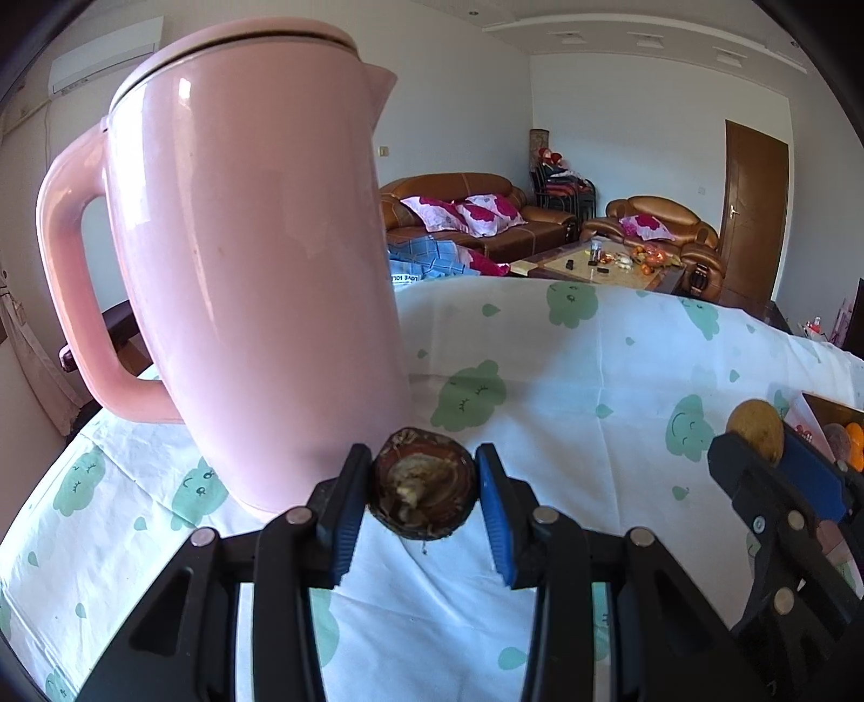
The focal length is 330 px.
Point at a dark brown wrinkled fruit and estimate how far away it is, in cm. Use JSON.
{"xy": [421, 493], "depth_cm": 9.7}
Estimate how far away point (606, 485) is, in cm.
16.7
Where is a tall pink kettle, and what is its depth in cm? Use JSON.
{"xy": [229, 157], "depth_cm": 7.4}
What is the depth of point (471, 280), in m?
0.281
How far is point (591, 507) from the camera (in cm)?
15.6
